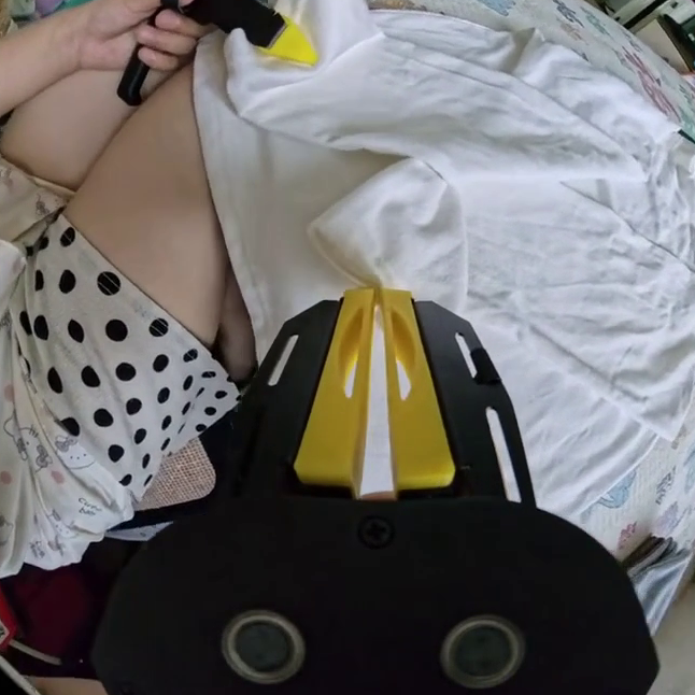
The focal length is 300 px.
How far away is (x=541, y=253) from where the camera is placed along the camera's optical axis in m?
0.271

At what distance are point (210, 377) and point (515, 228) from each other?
0.404m

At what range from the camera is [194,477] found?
21.32 inches

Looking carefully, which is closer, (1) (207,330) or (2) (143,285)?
(2) (143,285)

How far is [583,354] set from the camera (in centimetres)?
28.5

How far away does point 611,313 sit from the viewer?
0.289 m

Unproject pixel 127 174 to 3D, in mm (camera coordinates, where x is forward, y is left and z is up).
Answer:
(212, 208, 148)

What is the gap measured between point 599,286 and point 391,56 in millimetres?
369

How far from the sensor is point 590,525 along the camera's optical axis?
335mm

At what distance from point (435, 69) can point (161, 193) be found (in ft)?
1.052

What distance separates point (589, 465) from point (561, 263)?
0.837 ft

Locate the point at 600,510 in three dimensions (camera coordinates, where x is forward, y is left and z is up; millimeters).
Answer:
(338, -381, -274)

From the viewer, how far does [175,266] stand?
0.815 feet

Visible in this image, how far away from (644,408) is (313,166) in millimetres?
518

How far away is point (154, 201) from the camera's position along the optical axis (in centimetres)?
22.2

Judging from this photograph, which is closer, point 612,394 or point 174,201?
point 174,201

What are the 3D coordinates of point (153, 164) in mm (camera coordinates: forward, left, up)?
(215, 183, 158)

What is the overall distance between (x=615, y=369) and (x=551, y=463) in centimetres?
14.9

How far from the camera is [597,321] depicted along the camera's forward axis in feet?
0.938

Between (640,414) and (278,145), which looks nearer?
(278,145)

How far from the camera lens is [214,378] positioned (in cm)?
38.8
